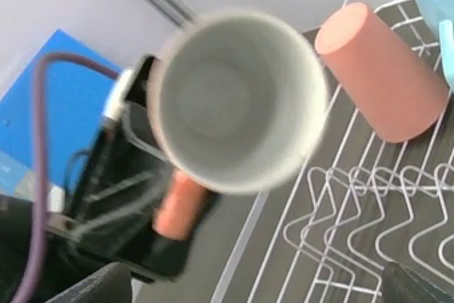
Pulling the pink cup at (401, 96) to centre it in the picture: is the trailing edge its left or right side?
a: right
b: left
a: right
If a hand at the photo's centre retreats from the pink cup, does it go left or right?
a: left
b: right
a: left
